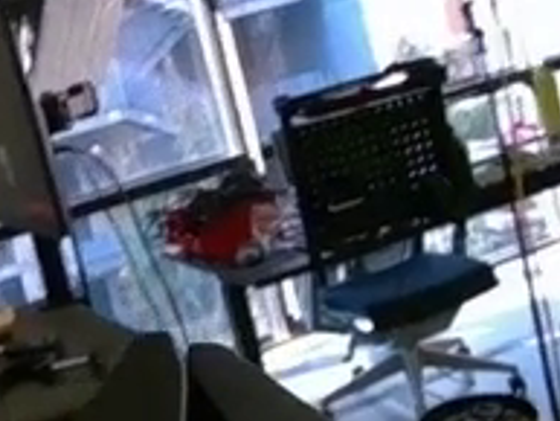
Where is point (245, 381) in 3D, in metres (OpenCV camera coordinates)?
(-0.004, 0.017, 0.092)

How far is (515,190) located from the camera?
9.075 feet

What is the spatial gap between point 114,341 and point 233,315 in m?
1.517

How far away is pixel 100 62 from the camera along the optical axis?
328.0 centimetres

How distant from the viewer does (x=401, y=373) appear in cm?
347.5

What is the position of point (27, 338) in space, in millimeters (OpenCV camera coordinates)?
(-366, 185, 1323)

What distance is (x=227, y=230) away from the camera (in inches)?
113.44

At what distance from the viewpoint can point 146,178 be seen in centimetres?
371.1

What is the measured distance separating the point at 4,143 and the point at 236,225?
170.5cm

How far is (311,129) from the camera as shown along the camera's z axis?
8.022ft

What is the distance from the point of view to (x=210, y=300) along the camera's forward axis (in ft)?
10.692

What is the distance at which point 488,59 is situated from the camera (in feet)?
13.440

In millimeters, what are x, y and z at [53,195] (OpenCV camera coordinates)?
(-272, -17, 1100)

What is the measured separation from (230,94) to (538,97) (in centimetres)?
115.2

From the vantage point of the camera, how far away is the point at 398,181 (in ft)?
8.468
